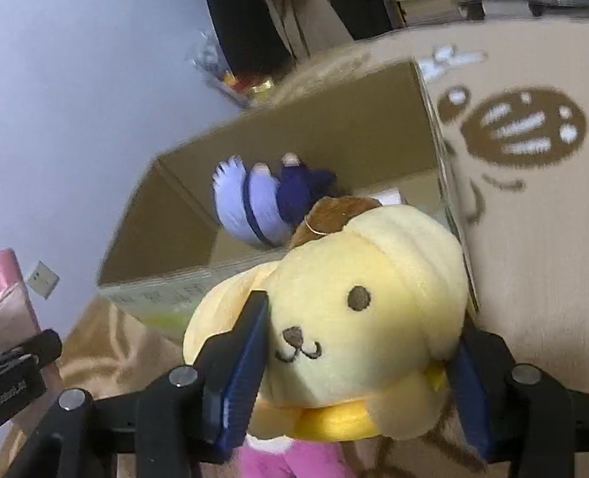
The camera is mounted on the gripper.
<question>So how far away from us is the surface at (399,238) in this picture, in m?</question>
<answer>0.106</answer>
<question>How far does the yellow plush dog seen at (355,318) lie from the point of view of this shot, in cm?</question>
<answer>10.0</answer>
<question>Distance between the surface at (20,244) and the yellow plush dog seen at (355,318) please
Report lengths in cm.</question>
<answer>122.6</answer>
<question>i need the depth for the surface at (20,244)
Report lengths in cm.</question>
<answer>98.1</answer>
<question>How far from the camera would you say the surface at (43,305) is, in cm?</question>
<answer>105.3</answer>
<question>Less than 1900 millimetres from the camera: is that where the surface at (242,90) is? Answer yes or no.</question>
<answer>yes</answer>
